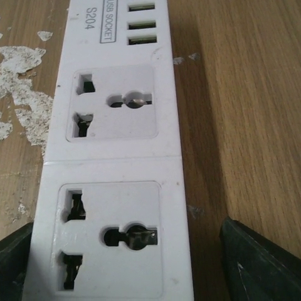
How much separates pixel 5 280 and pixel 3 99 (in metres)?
0.106

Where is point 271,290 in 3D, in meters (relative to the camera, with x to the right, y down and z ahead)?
(0.032, 0.037, 0.066)

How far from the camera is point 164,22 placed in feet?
0.360

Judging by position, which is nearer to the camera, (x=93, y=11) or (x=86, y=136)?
(x=86, y=136)

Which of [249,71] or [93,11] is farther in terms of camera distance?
[249,71]

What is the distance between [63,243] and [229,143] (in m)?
0.084

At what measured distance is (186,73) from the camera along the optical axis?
0.448ft

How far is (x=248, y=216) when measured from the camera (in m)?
0.104

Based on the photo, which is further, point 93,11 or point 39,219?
point 93,11

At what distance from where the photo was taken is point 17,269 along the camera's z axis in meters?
0.071

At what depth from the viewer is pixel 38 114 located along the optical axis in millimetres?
130

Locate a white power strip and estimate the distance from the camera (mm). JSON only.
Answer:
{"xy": [112, 144], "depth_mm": 87}

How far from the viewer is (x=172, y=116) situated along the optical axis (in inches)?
3.57

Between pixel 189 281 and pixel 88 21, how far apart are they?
0.373ft

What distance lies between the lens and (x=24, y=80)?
140 mm

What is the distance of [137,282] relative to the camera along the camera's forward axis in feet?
0.225

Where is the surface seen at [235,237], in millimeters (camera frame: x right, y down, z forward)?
(29, 30, 85)

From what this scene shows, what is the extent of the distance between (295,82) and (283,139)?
0.035m
